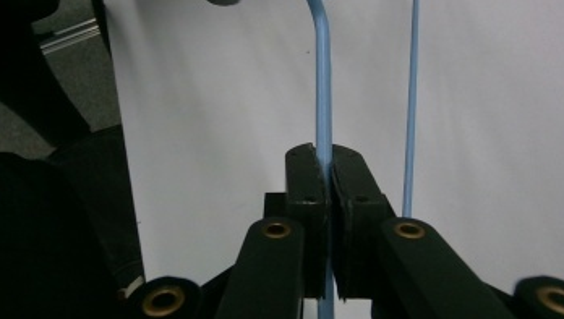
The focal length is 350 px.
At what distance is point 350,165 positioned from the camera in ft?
0.309

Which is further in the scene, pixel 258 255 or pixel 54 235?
pixel 54 235

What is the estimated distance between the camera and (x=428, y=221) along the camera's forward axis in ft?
0.698

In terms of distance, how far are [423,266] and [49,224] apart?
1.139ft

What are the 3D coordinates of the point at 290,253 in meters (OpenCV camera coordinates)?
(0.002, 0.017, 0.065)

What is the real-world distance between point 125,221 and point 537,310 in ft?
1.228

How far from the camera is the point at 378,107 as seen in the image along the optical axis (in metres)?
0.251

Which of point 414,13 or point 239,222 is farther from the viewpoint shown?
point 414,13

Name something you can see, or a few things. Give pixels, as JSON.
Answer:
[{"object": "wire", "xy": [323, 80]}]

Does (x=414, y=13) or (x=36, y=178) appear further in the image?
(x=36, y=178)

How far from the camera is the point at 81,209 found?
366 mm

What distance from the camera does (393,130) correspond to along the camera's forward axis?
242 mm

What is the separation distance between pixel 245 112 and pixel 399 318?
0.714 ft

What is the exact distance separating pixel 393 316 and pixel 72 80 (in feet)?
4.713

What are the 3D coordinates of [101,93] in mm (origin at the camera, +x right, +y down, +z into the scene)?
(-610, -225, 1195)

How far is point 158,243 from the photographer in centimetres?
23.3

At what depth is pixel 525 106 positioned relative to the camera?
0.768 feet

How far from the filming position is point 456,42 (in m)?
0.264
